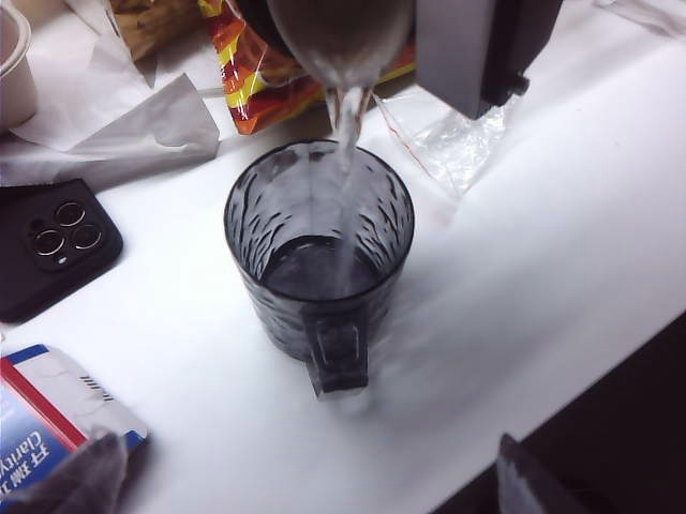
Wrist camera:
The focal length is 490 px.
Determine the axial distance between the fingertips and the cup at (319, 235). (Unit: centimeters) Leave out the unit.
18.4
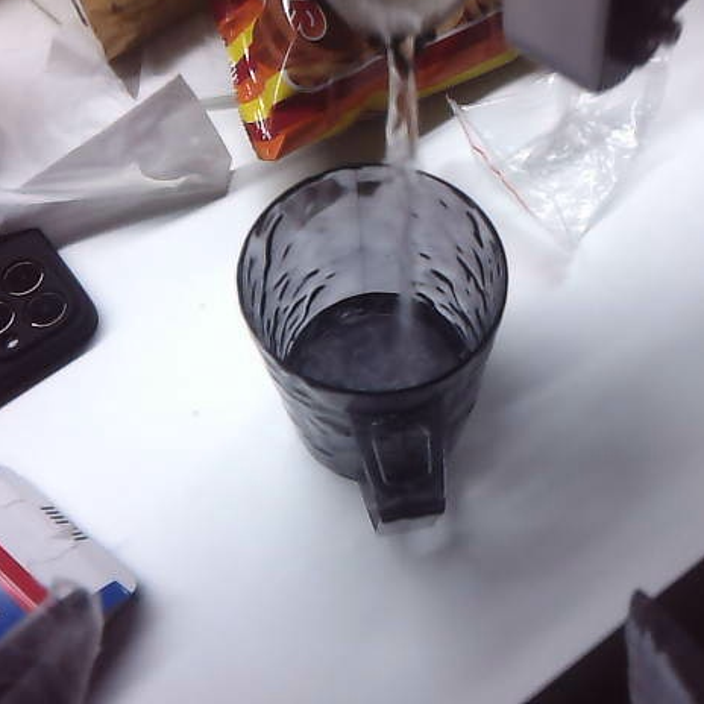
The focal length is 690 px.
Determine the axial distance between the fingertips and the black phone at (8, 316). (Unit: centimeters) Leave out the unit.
18.2
